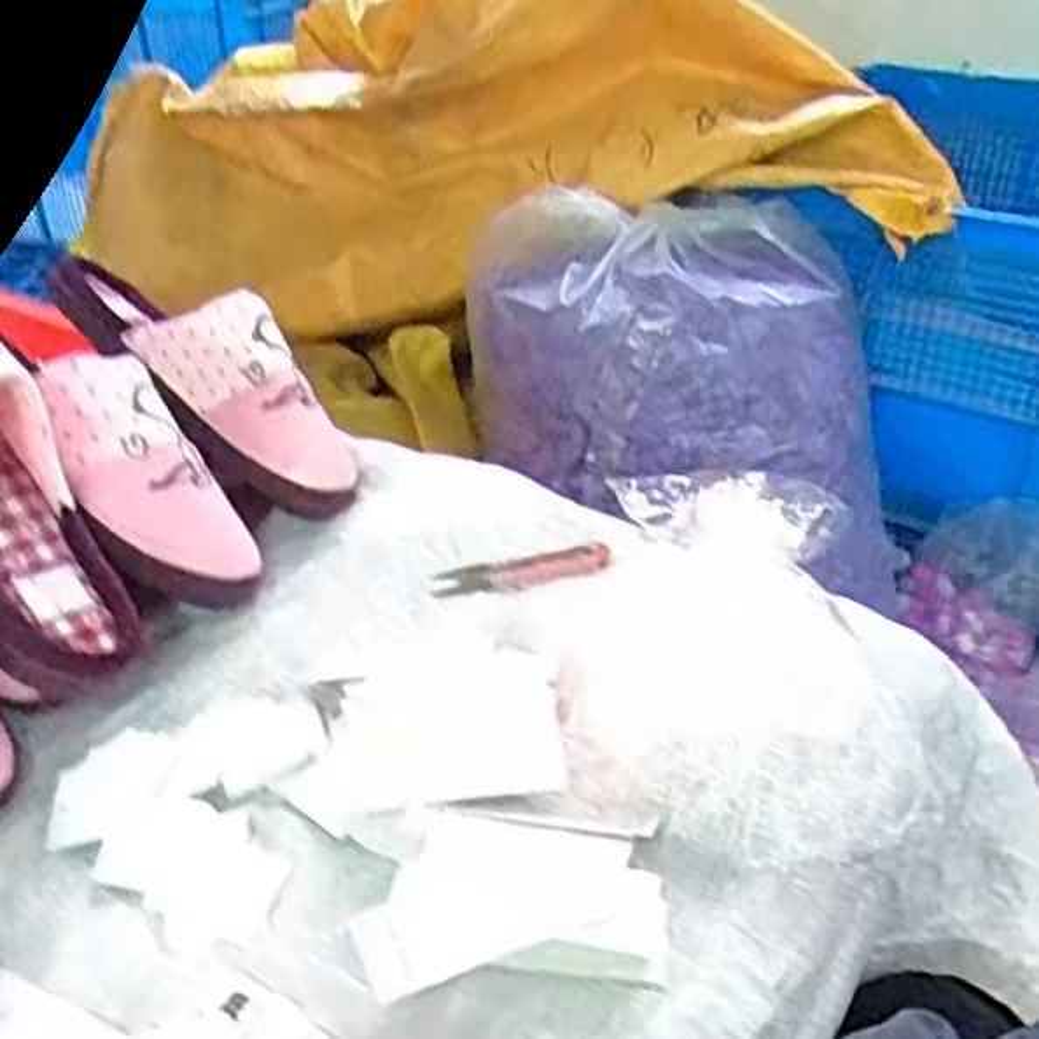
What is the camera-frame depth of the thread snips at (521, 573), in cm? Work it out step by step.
Edges: (432, 590), (612, 556)
Physical size across the view ≈ 10.7 cm
Size in pixels = √((612 − 432)² + (590 − 556)²) = 183 px
Focal length ≈ 1110 px
Distance from the camera = focal length × physical size ÷ size in pixels = 1110 × 10.7 ÷ 183 = 64.9 cm
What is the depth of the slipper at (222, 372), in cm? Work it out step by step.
Edges: (73, 256), (316, 517)
Physical size across the view ≈ 22.2 cm
Size in pixels = √((316 − 73)² + (517 − 256)²) = 357 px
Distance from the camera = focal length × physical size ÷ size in pixels = 1110 × 22.2 ÷ 357 = 69.0 cm
